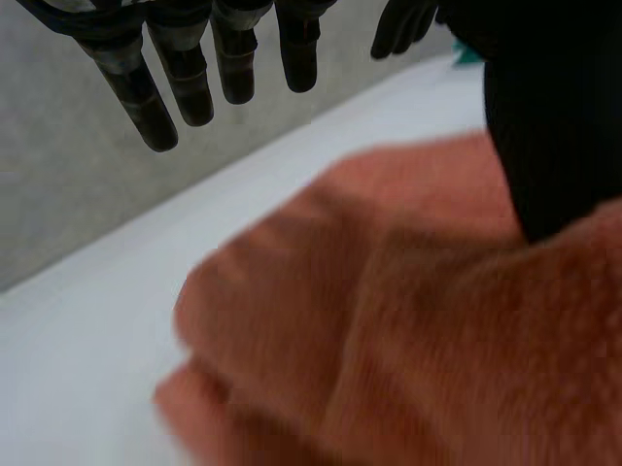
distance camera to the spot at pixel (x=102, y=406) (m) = 0.21
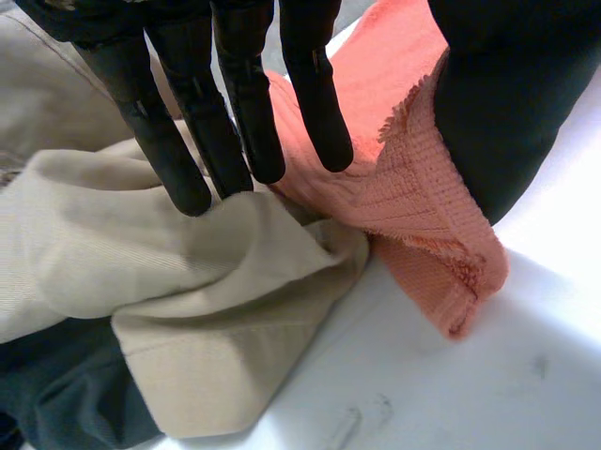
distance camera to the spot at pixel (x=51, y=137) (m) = 0.21
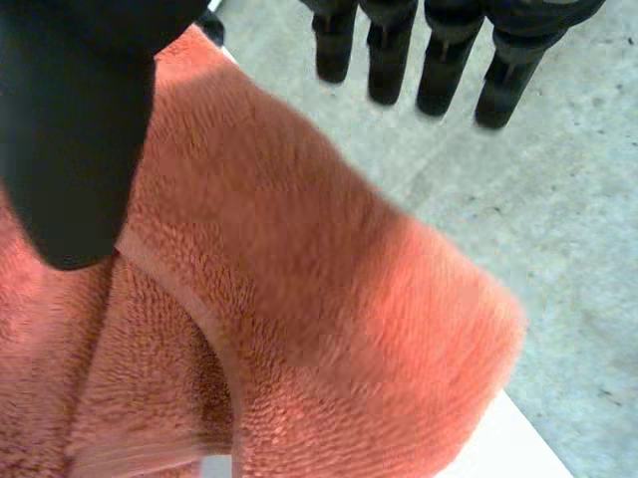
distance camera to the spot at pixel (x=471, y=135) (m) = 0.60
